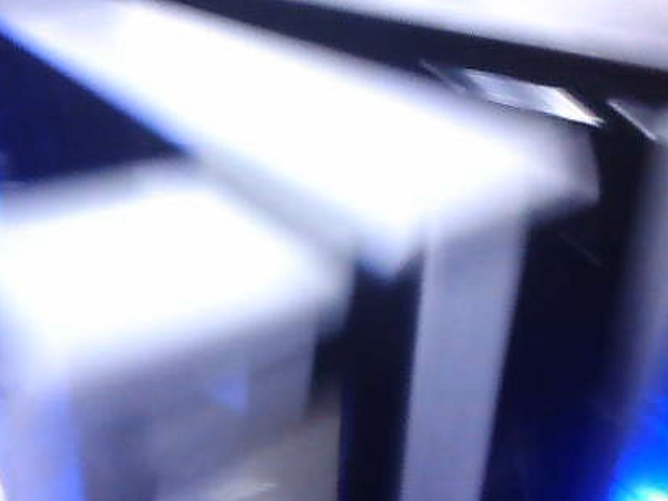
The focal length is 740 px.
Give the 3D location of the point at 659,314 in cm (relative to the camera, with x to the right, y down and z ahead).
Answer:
(5.1, 1.0, 12.1)

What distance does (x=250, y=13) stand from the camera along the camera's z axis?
196mm

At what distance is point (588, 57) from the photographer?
0.139 metres

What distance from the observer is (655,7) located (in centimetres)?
17.8

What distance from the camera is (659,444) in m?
0.126

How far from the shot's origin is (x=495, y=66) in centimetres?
15.4

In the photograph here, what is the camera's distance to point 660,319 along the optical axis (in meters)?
0.121

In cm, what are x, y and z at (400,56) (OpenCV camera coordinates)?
(1.5, -4.4, 16.9)

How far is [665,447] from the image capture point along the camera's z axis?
12.5 cm

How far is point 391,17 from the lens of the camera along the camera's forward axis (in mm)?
167

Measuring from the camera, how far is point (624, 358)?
0.132m
